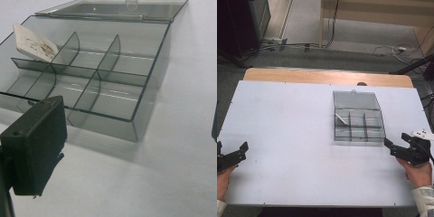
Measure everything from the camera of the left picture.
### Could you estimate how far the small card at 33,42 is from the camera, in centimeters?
The depth is 23.4 centimeters.

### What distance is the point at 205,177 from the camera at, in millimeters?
It's roughly 139 millimeters from the lens.

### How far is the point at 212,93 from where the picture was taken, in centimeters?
18.3 centimeters.

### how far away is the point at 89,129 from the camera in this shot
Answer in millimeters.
Roughly 174 millimeters.

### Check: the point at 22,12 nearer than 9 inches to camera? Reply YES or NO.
NO.

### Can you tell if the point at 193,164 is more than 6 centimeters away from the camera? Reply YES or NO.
YES.

